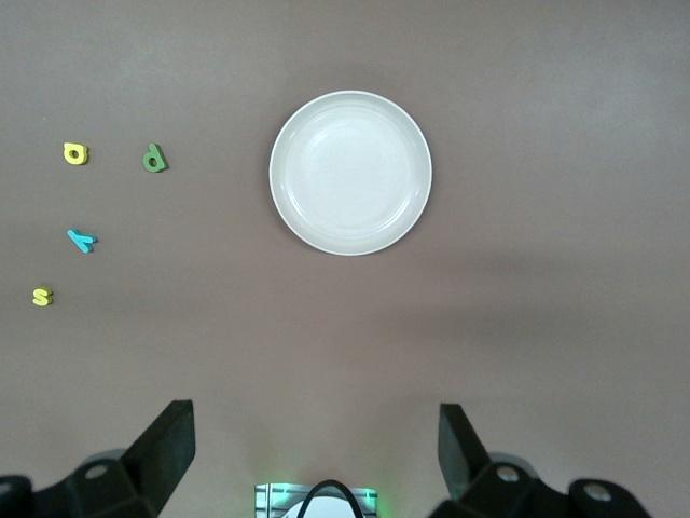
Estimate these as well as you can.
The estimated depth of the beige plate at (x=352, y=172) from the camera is 0.528 meters.
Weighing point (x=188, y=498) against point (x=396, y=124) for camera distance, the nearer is point (x=396, y=124).
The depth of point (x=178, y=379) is 0.610 meters.
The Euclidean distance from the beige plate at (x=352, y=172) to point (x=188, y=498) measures 0.578 meters.
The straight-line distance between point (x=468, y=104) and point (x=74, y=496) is 0.527 meters.
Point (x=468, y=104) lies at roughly 0.511 meters from the camera.
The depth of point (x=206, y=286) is 0.572 meters.
